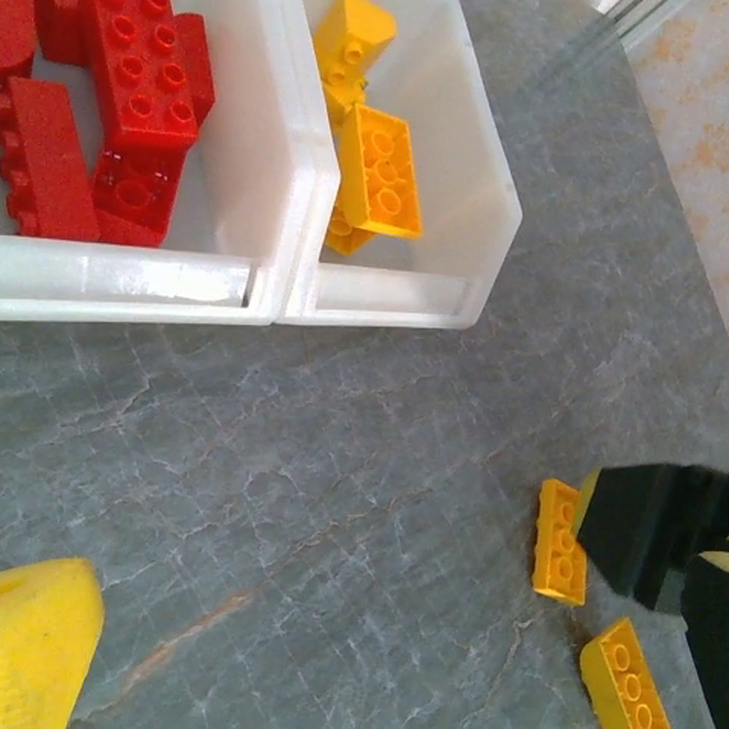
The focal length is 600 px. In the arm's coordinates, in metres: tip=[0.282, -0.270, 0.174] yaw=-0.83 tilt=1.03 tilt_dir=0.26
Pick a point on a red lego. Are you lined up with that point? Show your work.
Red lego: pixel (135, 53)
Going straight down, the gripper lands at: (118, 611)
Offset right in the picture ≈ -0.041 m, ignoring height (the point only appears right of the landing spot because of the viewpoint)
Offset up in the picture ≈ 0.198 m
Picture right, in the arm's axes = (cos(yaw), sin(yaw)) = (cos(-0.83), sin(-0.83)) = (0.675, -0.738)
Picture up, in the arm's axes = (-sin(yaw), cos(yaw)) = (0.738, 0.675)
Move = offset right × picture right + offset up × picture up = -0.041 × (0.675, -0.738) + 0.198 × (0.738, 0.675) = (0.118, 0.164) m
Goal = tip + move = (0.282, -0.270) + (0.118, 0.164) = (0.400, -0.106) m
Distance to move = √(0.118² + 0.164²) = 0.202 m
Lined up (within 0.02 m)? 0.202 ≥ 0.02, so no
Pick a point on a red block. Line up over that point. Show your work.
Red block: pixel (34, 128)
Going straight down, the gripper lands at: (118, 611)
Offset right in the picture ≈ -0.066 m
Offset up in the picture ≈ 0.159 m
Picture right, in the arm's axes = (cos(yaw), sin(yaw)) = (cos(-0.83), sin(-0.83)) = (0.675, -0.738)
Picture up, in the arm's axes = (-sin(yaw), cos(yaw)) = (0.738, 0.675)
Move = offset right × picture right + offset up × picture up = -0.066 × (0.675, -0.738) + 0.159 × (0.738, 0.675) = (0.073, 0.156) m
Goal = tip + move = (0.282, -0.270) + (0.073, 0.156) = (0.355, -0.114) m
Distance to move = √(0.073² + 0.156²) = 0.172 m
Lined up before moving (within 0.02 m)? 0.172 ≥ 0.02, so no
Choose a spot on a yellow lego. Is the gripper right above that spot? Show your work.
Yellow lego: pixel (615, 669)
Going straight down, the gripper lands at: (118, 611)
Offset right in the picture ≈ 0.252 m
Offset up in the picture ≈ -0.026 m
Picture right, in the arm's axes = (cos(yaw), sin(yaw)) = (cos(-0.83), sin(-0.83)) = (0.675, -0.738)
Picture up, in the arm's axes = (-sin(yaw), cos(yaw)) = (0.738, 0.675)
Move = offset right × picture right + offset up × picture up = 0.252 × (0.675, -0.738) + (-0.026) × (0.738, 0.675) = (0.151, -0.204) m
Goal = tip + move = (0.282, -0.270) + (0.151, -0.204) = (0.433, -0.474) m
Distance to move = √(0.151² + (-0.204)²) = 0.254 m
Lined up (within 0.02 m)? 0.254 ≥ 0.02, so no
